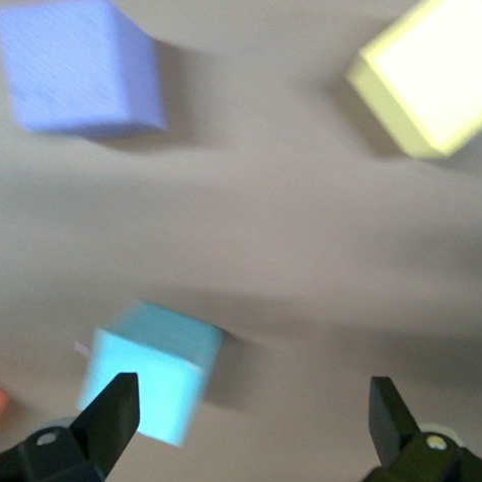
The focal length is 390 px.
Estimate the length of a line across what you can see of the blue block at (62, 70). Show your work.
Real span: about 8.7 cm
Opposite edges: (6, 79), (155, 57)
Apparent span = sqrt((155 - 6)^2 + (79 - 57)^2) = 151 px
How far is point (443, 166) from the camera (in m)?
0.262
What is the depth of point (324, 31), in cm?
25.1
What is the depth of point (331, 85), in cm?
25.6
